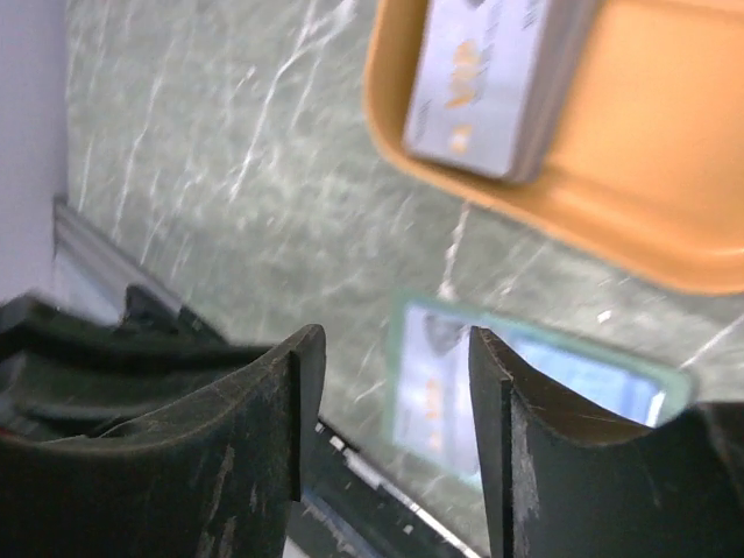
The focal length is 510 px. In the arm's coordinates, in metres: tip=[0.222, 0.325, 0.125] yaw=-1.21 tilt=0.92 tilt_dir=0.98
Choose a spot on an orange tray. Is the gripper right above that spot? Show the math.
Orange tray: at (720, 156)
Going straight down, the gripper lands at: (553, 282)
Gap right in the image ≈ 0.066 m
Gap up in the image ≈ 0.055 m
Image right, in the arm's axes = (cos(yaw), sin(yaw)) = (cos(-1.21), sin(-1.21)) = (0.353, -0.936)
Image up, in the arm's axes = (-sin(yaw), cos(yaw)) = (0.936, 0.353)
Move = gap right × image right + gap up × image up = 0.066 × (0.353, -0.936) + 0.055 × (0.936, 0.353) = (0.075, -0.042) m
New position = tip + move = (0.222, 0.325) + (0.075, -0.042) = (0.297, 0.283) m
Length of the move = √(0.075² + (-0.042)²) = 0.086 m
Lined up (within 0.02 m)? 0.086 ≥ 0.02, so no
